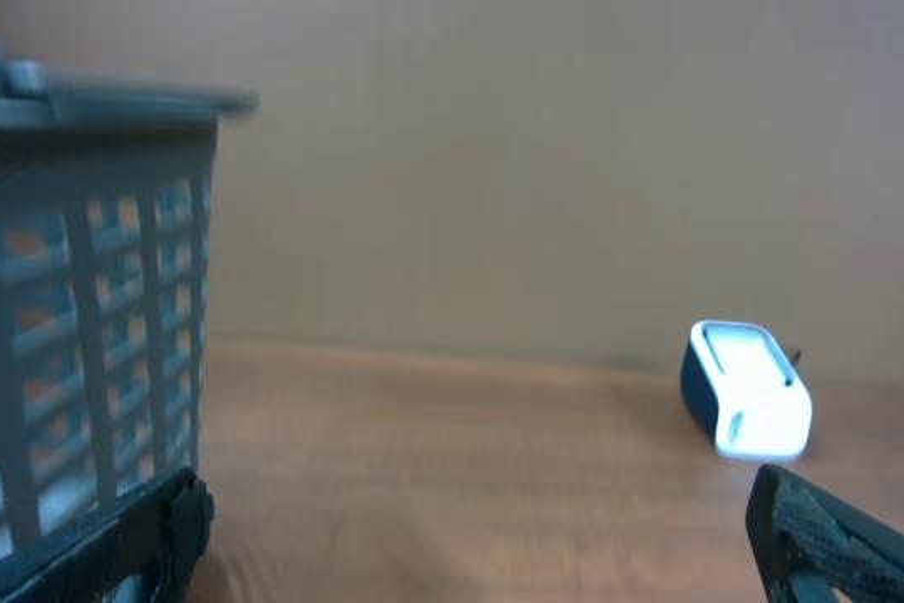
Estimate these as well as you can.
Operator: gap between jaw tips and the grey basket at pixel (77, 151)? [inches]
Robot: Around 6.1 in.
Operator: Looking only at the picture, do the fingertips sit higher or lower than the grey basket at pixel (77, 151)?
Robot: Lower.
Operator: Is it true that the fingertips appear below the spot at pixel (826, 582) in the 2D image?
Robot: No.
